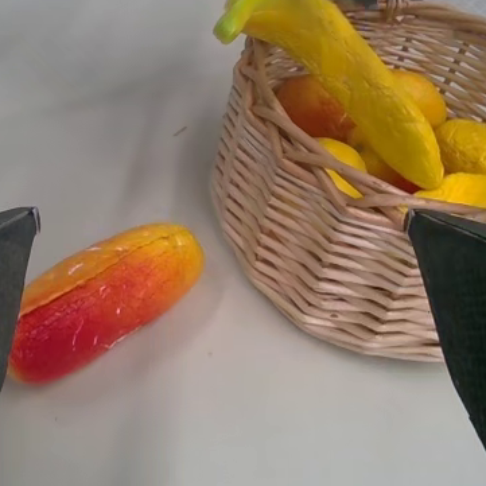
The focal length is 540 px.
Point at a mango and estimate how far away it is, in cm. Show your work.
Position in the image: (104, 292)
Opposite edges: (70, 257), (123, 336)
Span in the image = √((123 − 70)² + (336 − 257)²) = 95 px
Real span ≈ 4.2 cm
Distance from the camera = focal length × real span ÷ span in the image = 540 × 4.2 ÷ 95 = 23.9 cm
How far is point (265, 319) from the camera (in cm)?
27.3
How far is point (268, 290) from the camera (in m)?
0.28
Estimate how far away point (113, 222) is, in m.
0.30
